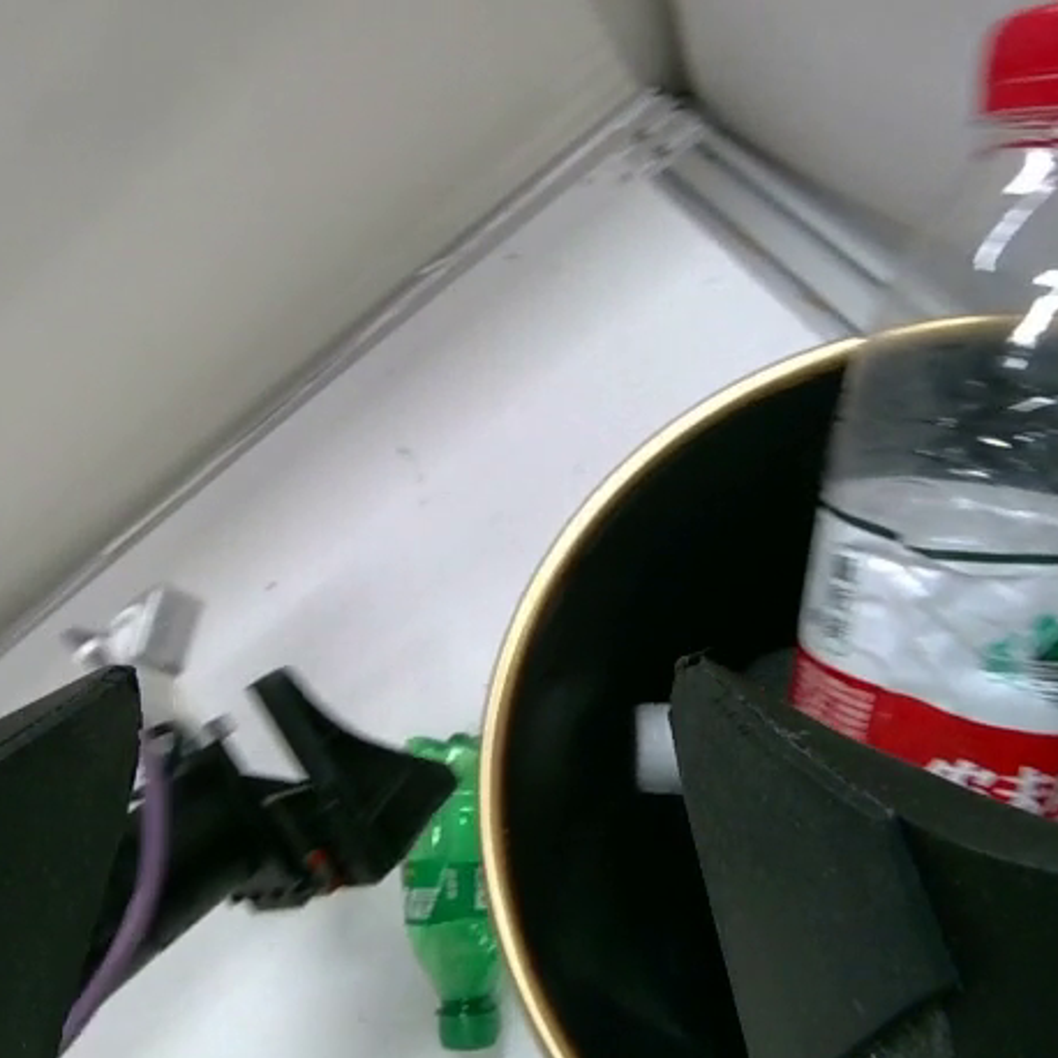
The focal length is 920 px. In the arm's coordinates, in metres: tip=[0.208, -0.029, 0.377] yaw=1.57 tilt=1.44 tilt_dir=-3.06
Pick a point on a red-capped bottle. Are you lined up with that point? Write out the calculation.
Red-capped bottle: pixel (985, 580)
Where the gripper would land, going straight down: (840, 946)
Gap right in the image ≈ 0.087 m
Gap up in the image ≈ 0.023 m
Image right, in the arm's axes = (cos(yaw), sin(yaw)) = (cos(1.57), sin(1.57)) = (0.001, 1.000)
Image up, in the arm's axes = (-sin(yaw), cos(yaw)) = (-1.000, 0.001)
Move = gap right × image right + gap up × image up = 0.087 × (0.001, 1.000) + 0.023 × (-1.000, 0.001) = (-0.023, 0.087) m
New position = tip + move = (0.208, -0.029) + (-0.023, 0.087) = (0.185, 0.058) m
Length of the move = √((-0.023)² + 0.087²) = 0.090 m
Lined up (within 0.02 m)? 0.090 ≥ 0.02, so no
